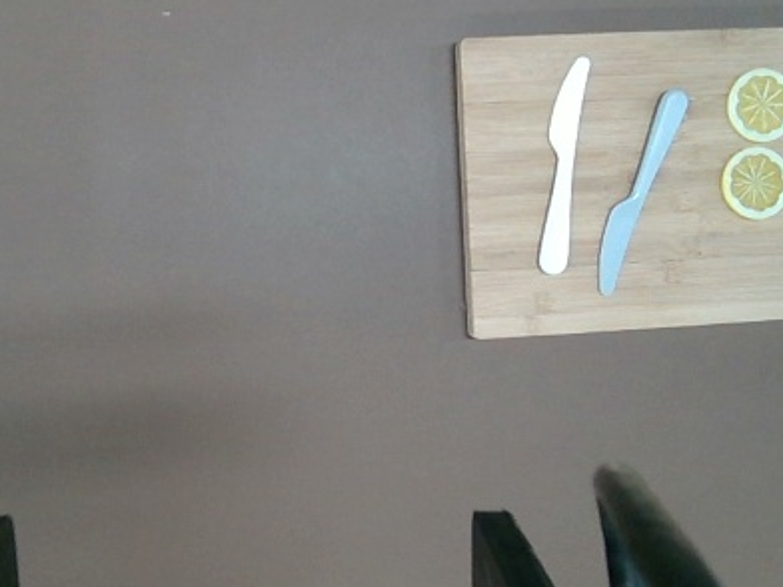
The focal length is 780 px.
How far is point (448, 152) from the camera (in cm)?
62.4
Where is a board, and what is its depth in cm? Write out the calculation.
Position in the image: (660, 180)
Edges: (662, 31), (672, 328)
Span in pixels = sqrt((672 - 662)^2 + (328 - 31)^2) = 297 px
Actual span ≈ 24.0 cm
Distance = focal length * actual span / span in pixels = 780 * 24.0 / 297 = 63.0 cm
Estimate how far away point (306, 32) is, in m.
0.615
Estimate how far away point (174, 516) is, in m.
0.618
